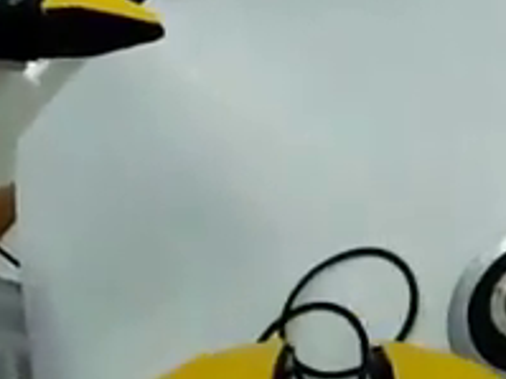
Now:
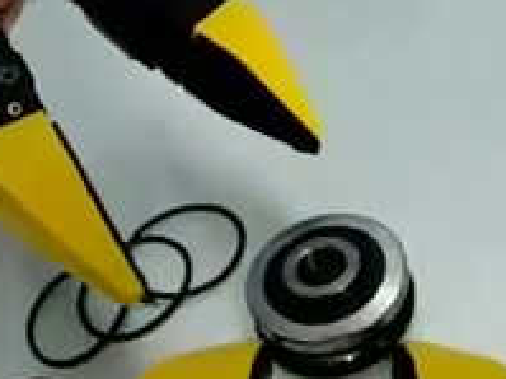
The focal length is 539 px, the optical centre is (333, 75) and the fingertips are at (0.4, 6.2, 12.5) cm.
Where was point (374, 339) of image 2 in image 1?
out of view
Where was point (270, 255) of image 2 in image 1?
[466, 299]
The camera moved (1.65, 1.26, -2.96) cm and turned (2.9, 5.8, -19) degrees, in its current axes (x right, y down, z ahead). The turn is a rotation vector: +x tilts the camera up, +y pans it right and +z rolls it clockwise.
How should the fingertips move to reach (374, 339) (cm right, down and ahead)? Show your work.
Same point in image 1: out of view, so can't triangulate
Depth by eye ~ 11.7 cm
Right of the camera ~ 1.0 cm
Down from the camera ~ 6.3 cm
Offset = (right, down, depth) - fingertips = (1.0, 6.3, 11.7) - (0.4, 6.2, 12.5) = (0.6, 0.1, -0.8) cm
Between the fingers? yes
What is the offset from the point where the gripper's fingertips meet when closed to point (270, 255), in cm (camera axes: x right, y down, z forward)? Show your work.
Same point in image 1: (466, 299)
Lens distortion: too large to triangulate
Depth by eye ~ 13.7 cm
Right of the camera ~ -1.7 cm
Down from the camera ~ 4.8 cm
Offset = (right, down, depth) - fingertips = (-1.7, 4.8, 13.7) - (0.4, 6.2, 12.5) = (-2.1, -1.4, 1.2) cm
Between the fingers? maybe
